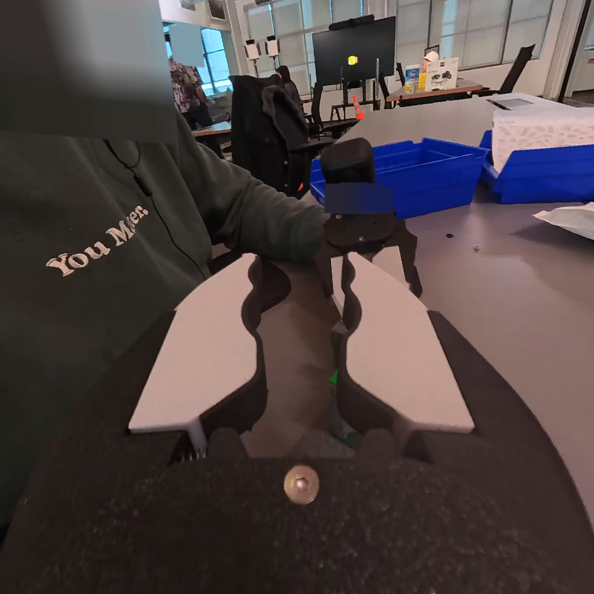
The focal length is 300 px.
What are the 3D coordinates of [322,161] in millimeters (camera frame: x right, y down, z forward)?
(22, -115, 242)

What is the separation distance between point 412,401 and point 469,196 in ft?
2.046

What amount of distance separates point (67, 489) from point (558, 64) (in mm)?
7483

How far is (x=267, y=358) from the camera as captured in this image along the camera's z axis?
331 mm

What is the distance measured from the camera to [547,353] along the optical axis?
28.2 cm

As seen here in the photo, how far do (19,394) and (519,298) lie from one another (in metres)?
0.474

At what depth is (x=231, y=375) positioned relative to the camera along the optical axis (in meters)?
0.074

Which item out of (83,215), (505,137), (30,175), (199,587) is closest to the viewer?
(199,587)

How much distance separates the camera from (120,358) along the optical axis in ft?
0.260

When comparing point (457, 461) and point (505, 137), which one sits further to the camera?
point (505, 137)

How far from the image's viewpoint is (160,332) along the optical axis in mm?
87

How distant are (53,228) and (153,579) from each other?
0.868 ft

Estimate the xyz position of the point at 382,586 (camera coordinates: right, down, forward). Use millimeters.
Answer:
(12, 38, 42)

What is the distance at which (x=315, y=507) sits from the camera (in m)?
0.049

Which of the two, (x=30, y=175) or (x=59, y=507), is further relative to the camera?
(x=30, y=175)

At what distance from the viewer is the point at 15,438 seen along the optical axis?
20.7cm

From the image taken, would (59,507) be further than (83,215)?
No

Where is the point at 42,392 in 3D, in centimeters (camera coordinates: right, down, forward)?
(-17.8, 6.6, 21.7)

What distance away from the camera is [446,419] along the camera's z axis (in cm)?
6.5

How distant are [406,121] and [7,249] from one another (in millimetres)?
1405

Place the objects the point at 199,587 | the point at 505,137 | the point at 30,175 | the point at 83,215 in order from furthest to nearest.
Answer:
the point at 505,137
the point at 83,215
the point at 30,175
the point at 199,587

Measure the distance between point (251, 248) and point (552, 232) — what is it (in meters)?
0.475

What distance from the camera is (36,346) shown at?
0.213 metres
